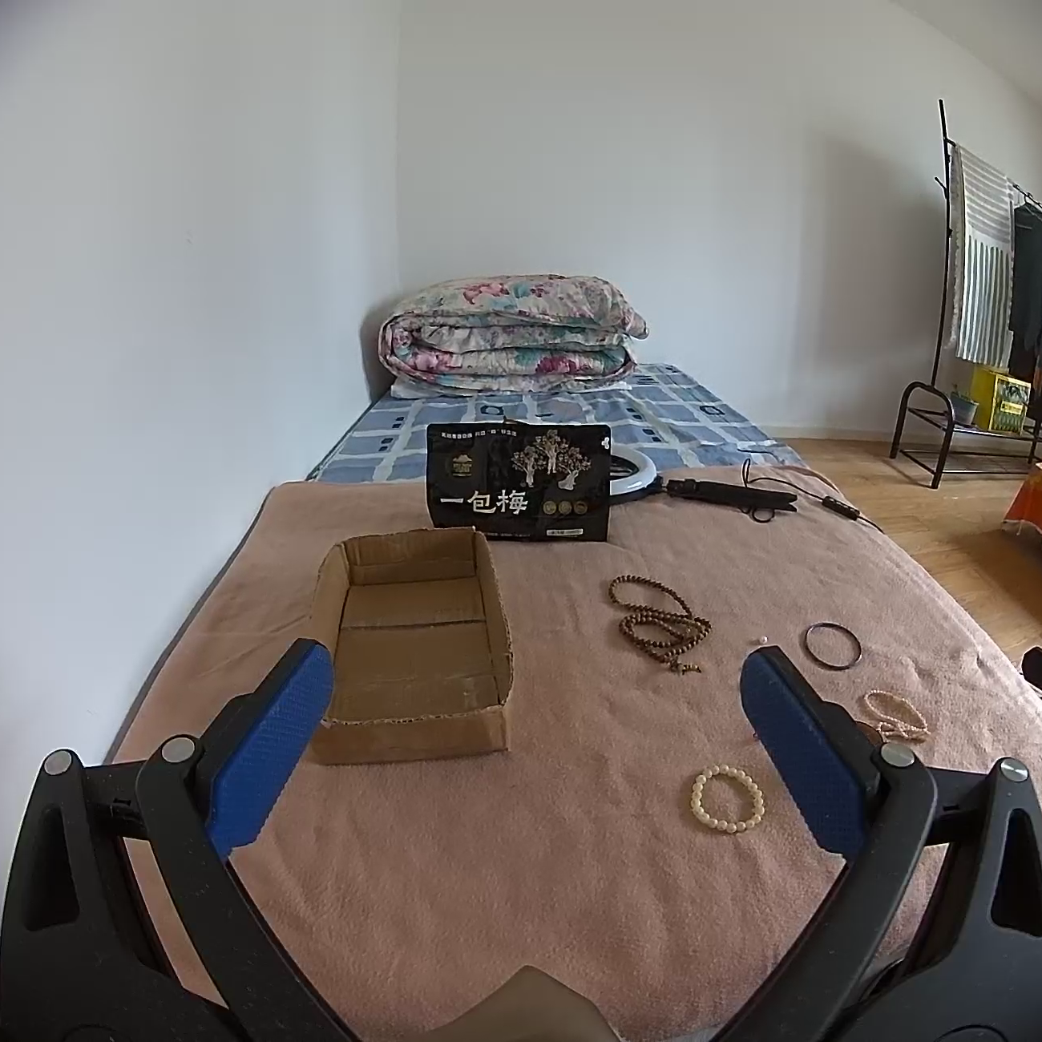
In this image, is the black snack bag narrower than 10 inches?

Yes.

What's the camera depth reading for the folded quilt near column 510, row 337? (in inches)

51.6 inches.

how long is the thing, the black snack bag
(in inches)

9.3 inches.

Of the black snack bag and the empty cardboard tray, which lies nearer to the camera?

The empty cardboard tray.

